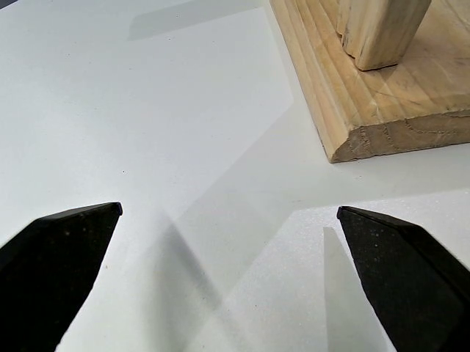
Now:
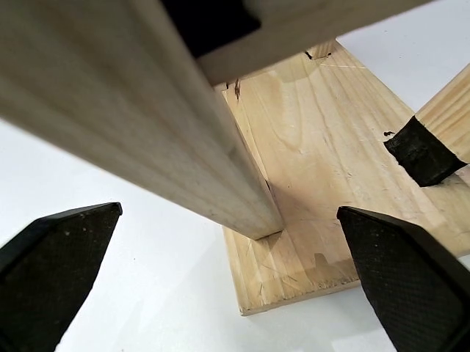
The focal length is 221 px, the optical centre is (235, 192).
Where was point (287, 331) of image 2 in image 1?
[303, 249]
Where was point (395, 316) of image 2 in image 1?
on the gripper
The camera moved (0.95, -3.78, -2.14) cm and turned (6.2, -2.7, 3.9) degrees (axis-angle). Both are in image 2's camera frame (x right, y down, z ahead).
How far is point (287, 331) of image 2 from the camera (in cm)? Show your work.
Same point in image 1: (303, 249)
Lens distortion: small
With the camera's turn undone = (303, 249) rotated by (-6.2, 2.7, -3.9) degrees = (322, 271)
Disparity in y = 271 − 331 = -60 px
Pixels from centre = 271 − 192 = 79 px
Depth = (focal length × move down − pixels from centre × move ahead) / disparity = (221 × (-3.78) − 79 × (-2.14)) / (-60) = (-835.38 − (-169.06)) / (-60) = -666.32 / (-60) = 11.1 cm
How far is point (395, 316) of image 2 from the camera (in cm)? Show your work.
Same point in image 1: it moves with the camera, so can't triangulate
Estimated depth ≈ 6.4 cm
